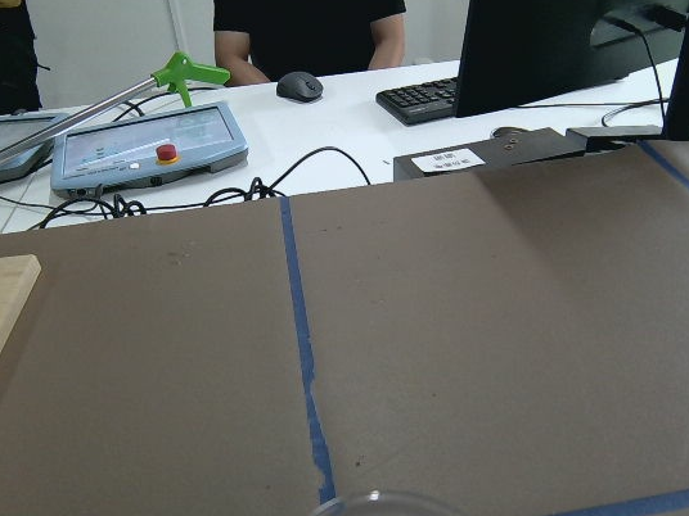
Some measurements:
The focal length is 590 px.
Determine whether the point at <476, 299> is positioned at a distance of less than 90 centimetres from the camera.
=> yes
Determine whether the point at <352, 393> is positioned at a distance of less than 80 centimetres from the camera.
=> yes
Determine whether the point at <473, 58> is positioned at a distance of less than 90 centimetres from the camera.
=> yes
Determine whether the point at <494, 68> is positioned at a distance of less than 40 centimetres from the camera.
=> no
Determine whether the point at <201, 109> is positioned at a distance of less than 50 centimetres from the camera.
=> no
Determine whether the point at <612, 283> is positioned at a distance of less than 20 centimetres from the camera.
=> no
